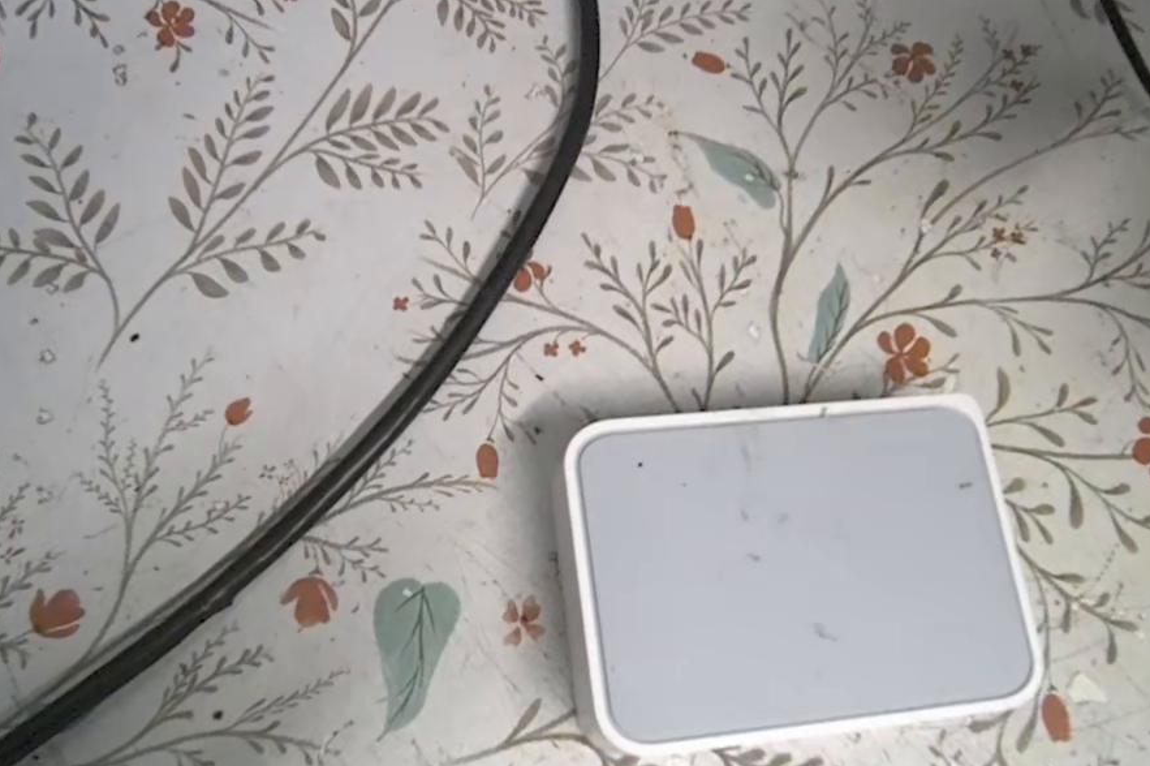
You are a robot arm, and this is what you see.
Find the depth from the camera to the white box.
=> Roughly 197mm
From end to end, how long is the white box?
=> Roughly 106mm
